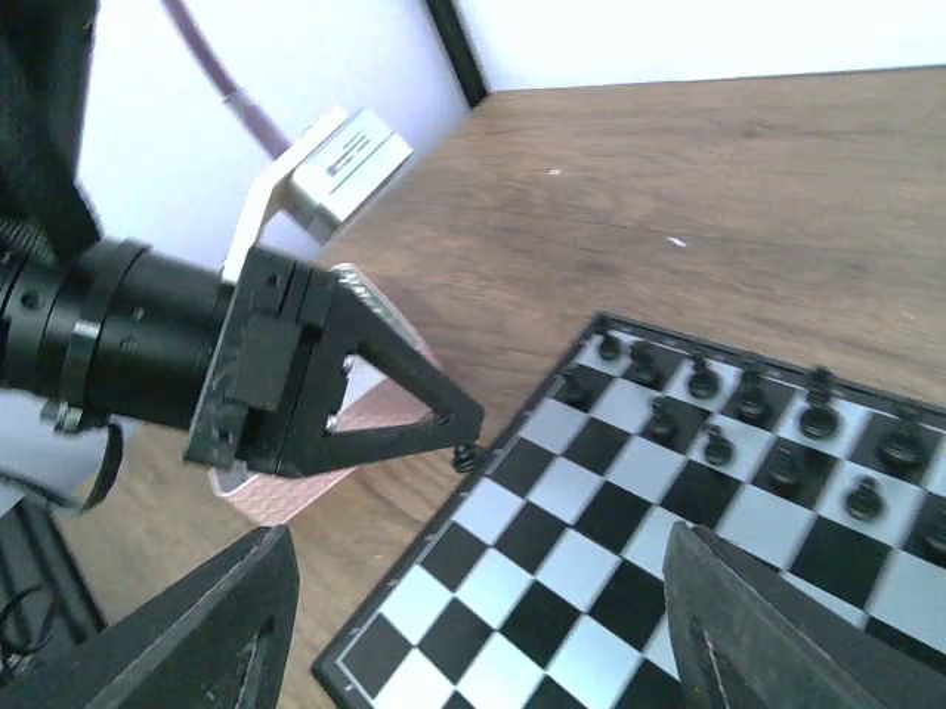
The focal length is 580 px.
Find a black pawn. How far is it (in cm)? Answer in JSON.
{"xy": [865, 502], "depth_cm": 25.0}
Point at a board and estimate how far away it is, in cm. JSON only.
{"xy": [523, 601], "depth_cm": 28.7}
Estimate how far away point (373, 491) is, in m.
0.396
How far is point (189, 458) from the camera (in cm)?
15.7
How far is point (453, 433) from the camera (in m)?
0.225
